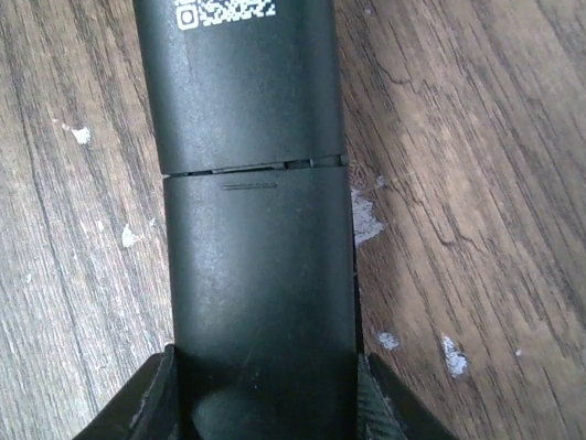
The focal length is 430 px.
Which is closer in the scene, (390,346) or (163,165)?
(163,165)

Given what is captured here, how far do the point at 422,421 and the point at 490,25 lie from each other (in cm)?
10.4

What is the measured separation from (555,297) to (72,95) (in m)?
0.14

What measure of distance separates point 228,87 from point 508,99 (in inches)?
3.04

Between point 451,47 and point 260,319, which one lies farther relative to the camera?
point 451,47

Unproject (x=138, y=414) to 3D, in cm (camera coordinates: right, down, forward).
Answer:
(-2.4, 3.0, 6.5)

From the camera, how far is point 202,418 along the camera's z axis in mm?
84

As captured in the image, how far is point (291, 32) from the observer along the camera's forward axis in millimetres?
81

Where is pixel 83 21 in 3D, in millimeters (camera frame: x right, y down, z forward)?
(-62, -59, 125)

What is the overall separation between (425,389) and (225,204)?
69mm

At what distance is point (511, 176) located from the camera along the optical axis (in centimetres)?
11.2

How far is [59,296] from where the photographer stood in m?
0.12

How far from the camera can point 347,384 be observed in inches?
2.97

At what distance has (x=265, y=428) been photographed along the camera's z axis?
3.34 inches

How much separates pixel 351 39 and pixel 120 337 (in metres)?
0.10

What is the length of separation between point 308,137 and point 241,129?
0.01 m

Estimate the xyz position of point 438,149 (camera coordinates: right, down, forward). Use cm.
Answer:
(3.8, -1.9, 11.4)

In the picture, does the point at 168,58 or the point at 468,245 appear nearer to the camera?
the point at 168,58

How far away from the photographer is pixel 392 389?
0.239 feet

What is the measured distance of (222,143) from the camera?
3.24 inches

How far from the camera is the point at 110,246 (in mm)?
116
